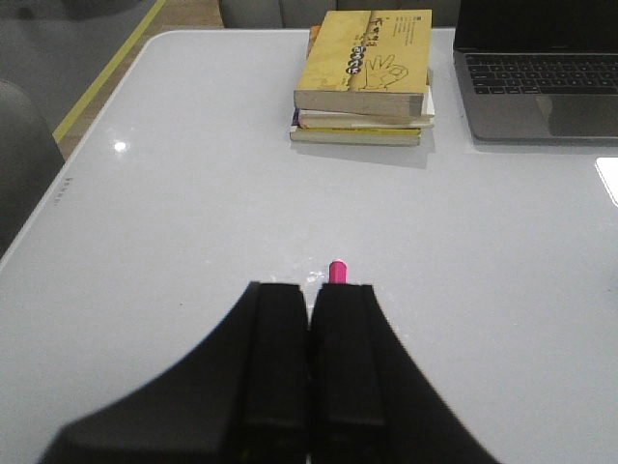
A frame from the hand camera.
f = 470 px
1. is point (334, 332) nearer to camera compared to point (395, 60)
Yes
2. Who is nearer to the camera, point (578, 330) or point (409, 106)? Reply in plain English.
Between point (578, 330) and point (409, 106), the one that comes first in depth is point (578, 330).
3. What's the camera depth reading for point (235, 423)? Reply in plain English.
The range from the camera to point (235, 423) is 2.7 inches.
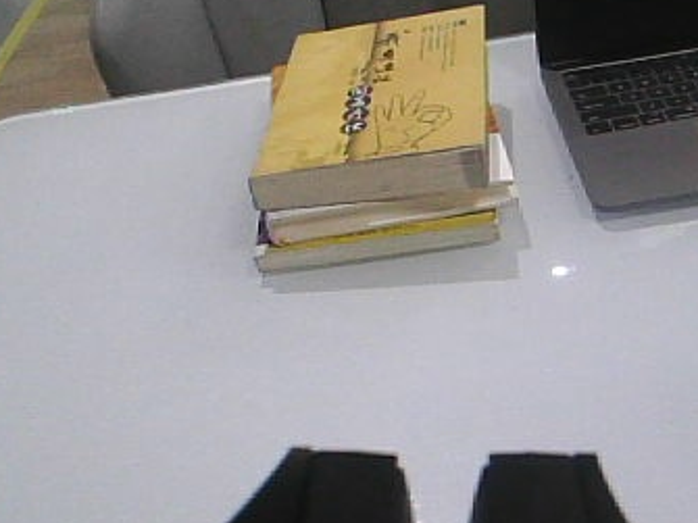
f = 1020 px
4. is point (471, 376) nearer to camera compared to point (201, 311)
Yes
5. What's the camera depth reading for point (196, 367)? Reply in plain English.
The range from the camera to point (196, 367) is 23.1 inches.
